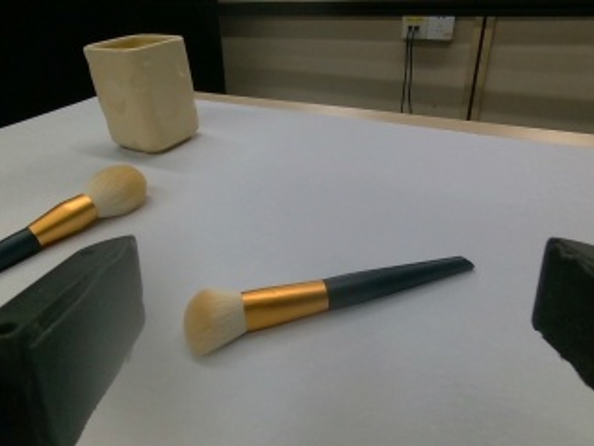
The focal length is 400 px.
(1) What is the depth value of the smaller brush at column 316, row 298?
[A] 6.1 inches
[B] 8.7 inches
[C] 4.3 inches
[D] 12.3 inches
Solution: B
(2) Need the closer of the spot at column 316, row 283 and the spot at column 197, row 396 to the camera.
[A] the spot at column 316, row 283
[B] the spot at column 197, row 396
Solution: B
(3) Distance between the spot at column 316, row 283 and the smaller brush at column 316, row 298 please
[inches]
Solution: 0.3 inches
